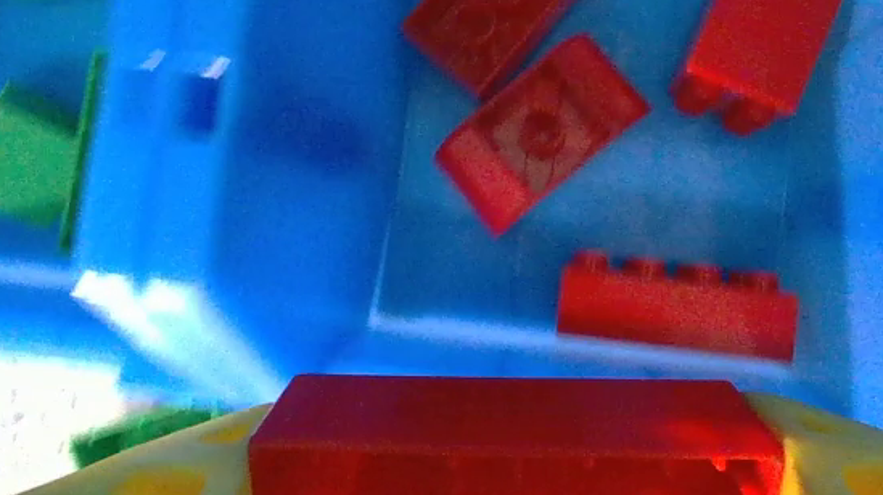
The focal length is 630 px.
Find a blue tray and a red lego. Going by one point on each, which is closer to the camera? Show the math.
Blue tray: pixel (275, 220), depth ≈ 12.1 cm
Red lego: pixel (390, 478), depth ≈ 6.9 cm
Depths: 6.9 < 12.1
Closer to the camera: red lego
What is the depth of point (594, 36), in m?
0.205
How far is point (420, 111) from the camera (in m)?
0.206
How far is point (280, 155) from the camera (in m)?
0.120
